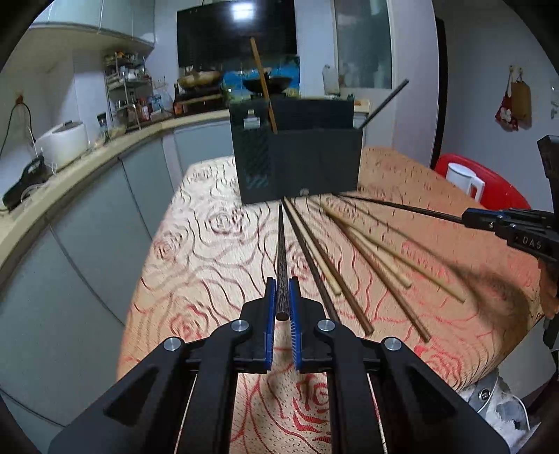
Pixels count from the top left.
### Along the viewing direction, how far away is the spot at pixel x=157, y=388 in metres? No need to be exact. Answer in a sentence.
Along the camera's viewing axis, the spot at pixel x=157, y=388 is 0.04 metres out.

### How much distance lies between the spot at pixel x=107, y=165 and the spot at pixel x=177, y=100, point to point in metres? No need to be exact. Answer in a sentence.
The vector from the spot at pixel x=107, y=165 to the spot at pixel x=177, y=100 has a length of 0.74 metres.

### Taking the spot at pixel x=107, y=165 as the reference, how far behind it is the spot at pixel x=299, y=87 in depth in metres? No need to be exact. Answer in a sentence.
The additional distance from the camera to the spot at pixel x=299, y=87, beyond the spot at pixel x=107, y=165, is 0.84 metres.

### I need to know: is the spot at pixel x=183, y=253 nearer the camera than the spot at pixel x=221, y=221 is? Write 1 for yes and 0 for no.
1

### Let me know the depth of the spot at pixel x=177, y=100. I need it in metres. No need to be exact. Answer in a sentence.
The camera sees the spot at pixel x=177, y=100 at a depth of 1.02 metres.

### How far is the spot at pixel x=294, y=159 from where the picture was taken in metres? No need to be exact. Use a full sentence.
The distance between the camera and the spot at pixel x=294, y=159 comes out to 0.31 metres.

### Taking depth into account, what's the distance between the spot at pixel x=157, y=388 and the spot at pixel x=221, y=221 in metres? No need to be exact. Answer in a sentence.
Between the spot at pixel x=157, y=388 and the spot at pixel x=221, y=221, the distance is 0.28 metres.

